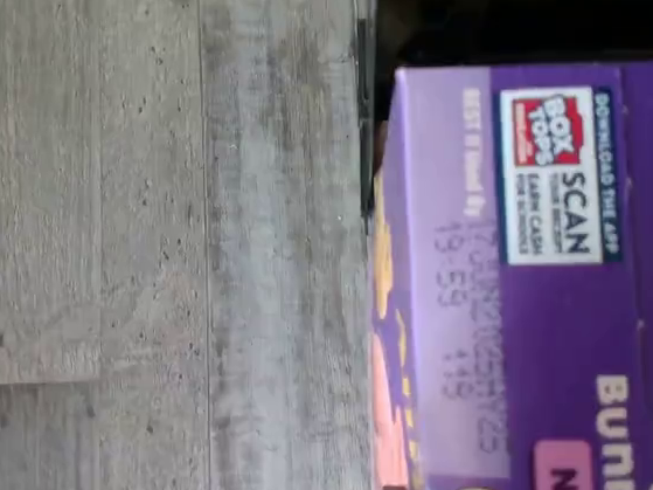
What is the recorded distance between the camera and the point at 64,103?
1.292ft

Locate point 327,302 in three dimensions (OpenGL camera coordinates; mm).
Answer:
(1, -31, -376)

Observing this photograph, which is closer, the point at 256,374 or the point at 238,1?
the point at 256,374

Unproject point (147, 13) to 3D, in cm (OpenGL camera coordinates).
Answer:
(-10.0, 12.9, -39.8)

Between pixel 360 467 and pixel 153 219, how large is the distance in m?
0.17

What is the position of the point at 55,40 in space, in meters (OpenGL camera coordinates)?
(-0.151, 0.114, -0.398)

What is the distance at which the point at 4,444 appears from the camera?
14.69 inches

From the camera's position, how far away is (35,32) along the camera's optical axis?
39.9cm

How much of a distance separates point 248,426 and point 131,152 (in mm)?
160

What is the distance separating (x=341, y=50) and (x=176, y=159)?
10.9 cm

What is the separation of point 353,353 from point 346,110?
13.2cm

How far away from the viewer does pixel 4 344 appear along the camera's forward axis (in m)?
0.38

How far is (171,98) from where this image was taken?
392 mm

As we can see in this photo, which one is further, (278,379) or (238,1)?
(238,1)

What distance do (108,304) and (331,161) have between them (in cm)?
14.2

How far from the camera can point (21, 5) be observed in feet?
1.32

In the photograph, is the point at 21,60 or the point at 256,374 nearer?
the point at 256,374

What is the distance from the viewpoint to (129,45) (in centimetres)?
39.6

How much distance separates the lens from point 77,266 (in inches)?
15.08

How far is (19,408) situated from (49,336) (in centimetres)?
4.0

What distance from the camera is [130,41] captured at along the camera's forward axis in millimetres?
396
